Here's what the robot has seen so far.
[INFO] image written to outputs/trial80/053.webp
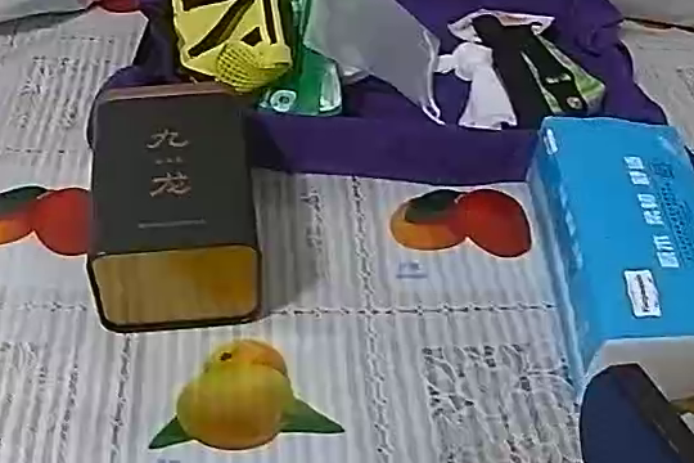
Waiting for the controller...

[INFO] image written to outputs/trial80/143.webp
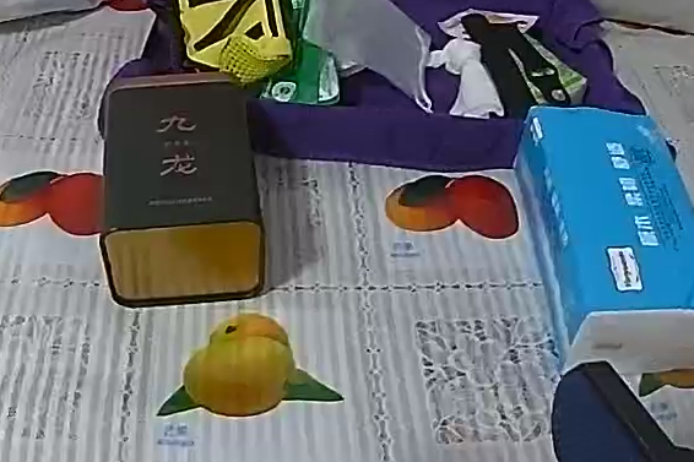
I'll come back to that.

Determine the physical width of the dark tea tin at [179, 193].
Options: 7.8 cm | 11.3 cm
7.8 cm
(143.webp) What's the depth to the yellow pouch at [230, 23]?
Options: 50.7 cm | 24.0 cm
50.7 cm
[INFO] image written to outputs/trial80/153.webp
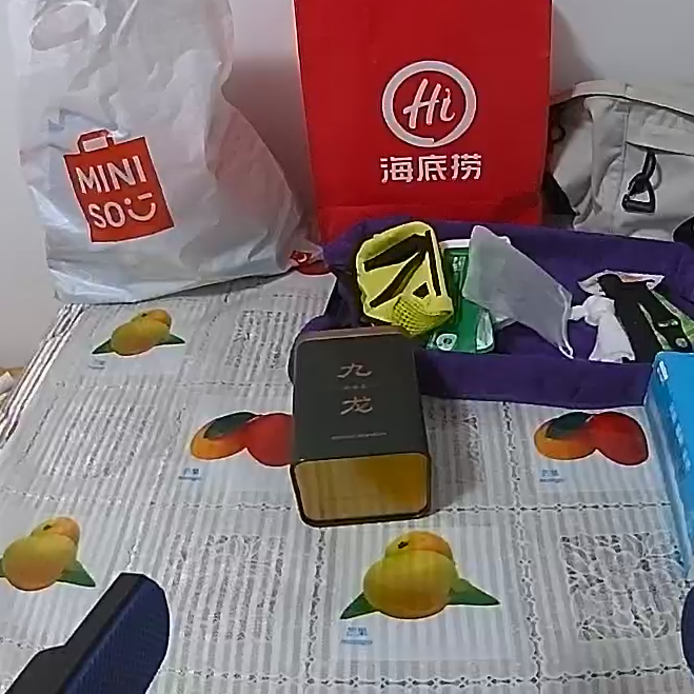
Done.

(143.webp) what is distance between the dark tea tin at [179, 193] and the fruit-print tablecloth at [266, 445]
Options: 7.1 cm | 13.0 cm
13.0 cm
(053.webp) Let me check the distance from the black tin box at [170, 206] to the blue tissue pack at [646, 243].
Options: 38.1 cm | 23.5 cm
23.5 cm
